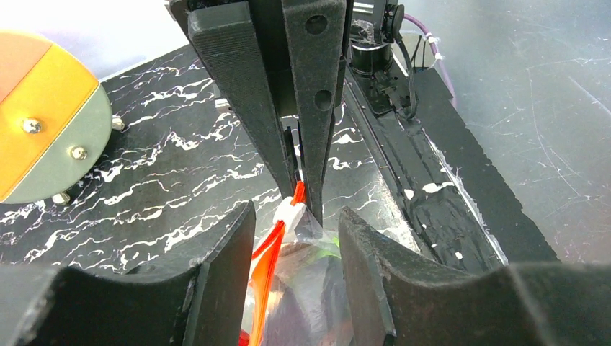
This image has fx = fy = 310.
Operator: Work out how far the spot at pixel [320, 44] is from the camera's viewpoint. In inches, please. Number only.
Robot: 4.4
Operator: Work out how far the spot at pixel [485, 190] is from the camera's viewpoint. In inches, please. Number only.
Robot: 15.1
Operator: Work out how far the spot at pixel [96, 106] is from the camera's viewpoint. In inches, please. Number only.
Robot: 19.3
